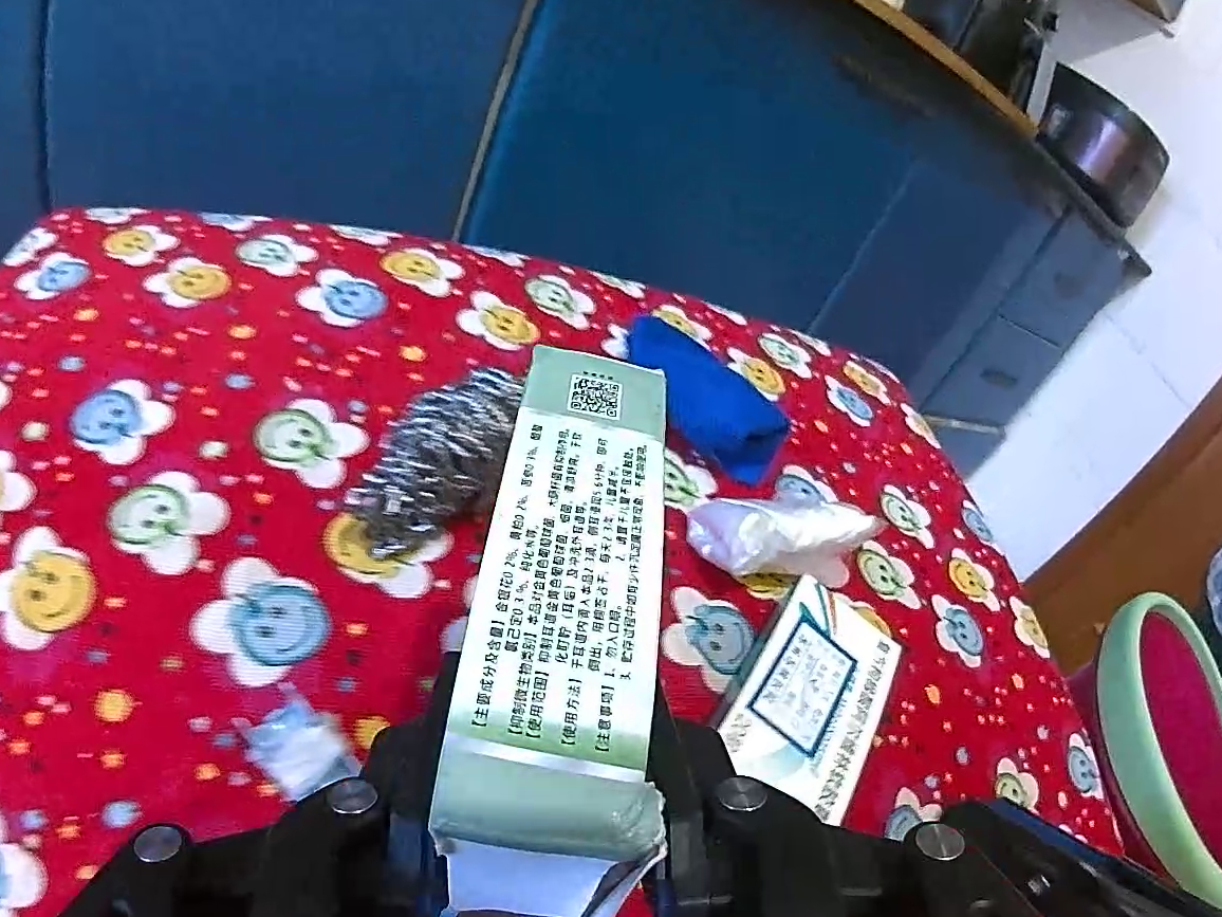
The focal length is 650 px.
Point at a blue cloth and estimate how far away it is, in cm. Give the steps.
Location: (723, 416)
Endpoints: (628, 341), (774, 456)
Apparent size = √((774 − 628)² + (456 − 341)²) = 186 px
Real size ≈ 8.1 cm
Depth = focal length × real size ÷ apparent size = 650 × 8.1 ÷ 186 = 28.3 cm
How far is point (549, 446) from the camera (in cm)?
10.1
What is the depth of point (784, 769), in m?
0.17
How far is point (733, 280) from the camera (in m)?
0.68
